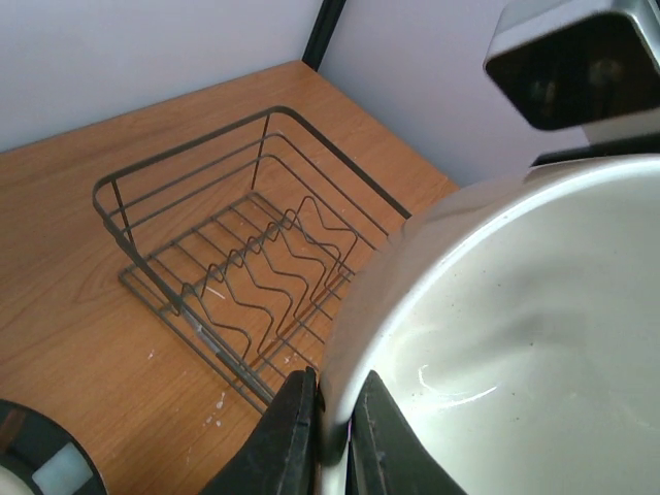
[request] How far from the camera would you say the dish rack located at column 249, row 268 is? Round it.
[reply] 47cm
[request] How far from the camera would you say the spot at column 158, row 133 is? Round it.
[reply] 54cm
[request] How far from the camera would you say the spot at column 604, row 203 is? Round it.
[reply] 10cm
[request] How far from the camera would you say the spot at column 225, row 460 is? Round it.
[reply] 35cm
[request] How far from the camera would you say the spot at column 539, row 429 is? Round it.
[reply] 14cm
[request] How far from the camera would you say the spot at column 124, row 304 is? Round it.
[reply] 40cm
